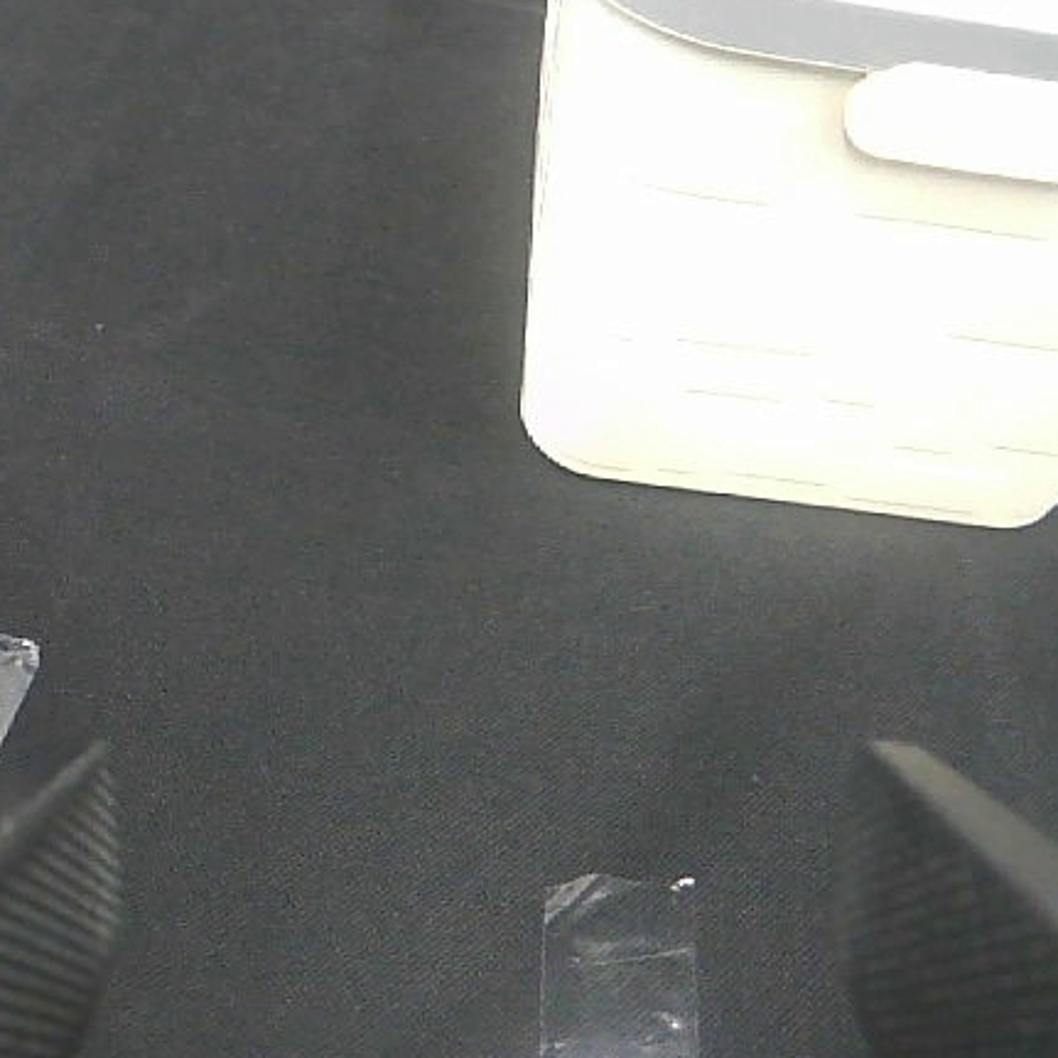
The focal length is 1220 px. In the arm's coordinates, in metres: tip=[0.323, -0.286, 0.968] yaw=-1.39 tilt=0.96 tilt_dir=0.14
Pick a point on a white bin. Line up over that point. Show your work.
White bin: at (850, 288)
Where the gripper would land: below the picture
Error right in the picture: about 0.127 m
Error up in the picture: about 0.226 m
Picture right, in the arm's axes = (cos(yaw), sin(yaw)) = (cos(-1.39), sin(-1.39)) = (0.180, -0.984)
Picture up, in the arm's axes = (-sin(yaw), cos(yaw)) = (0.984, 0.180)
Move = error right * picture right + error up * picture up = 0.127 * (0.180, -0.984) + 0.226 * (0.984, 0.180) = (0.245, -0.084) m
New position = tip + move = (0.323, -0.286) + (0.245, -0.084) = (0.568, -0.370) m
Distance to move = sqrt(0.245^2 + (-0.084)^2) = 0.259 m
Lined up before moving (within 0.02 m)? 0.259 >= 0.02, so no
